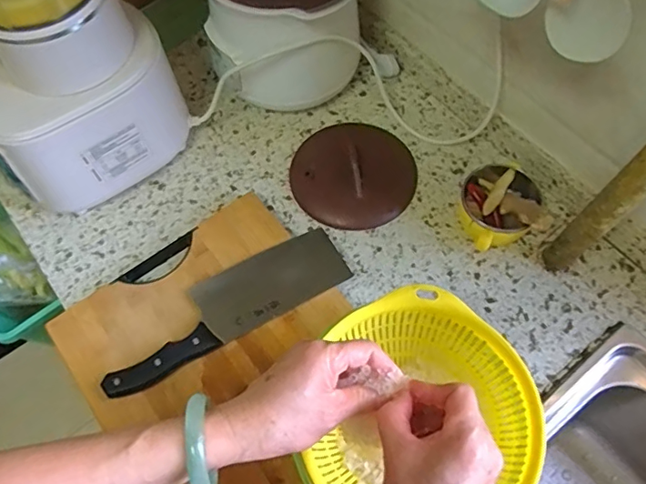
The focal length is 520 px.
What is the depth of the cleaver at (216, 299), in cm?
59.7
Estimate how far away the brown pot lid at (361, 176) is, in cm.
70.0
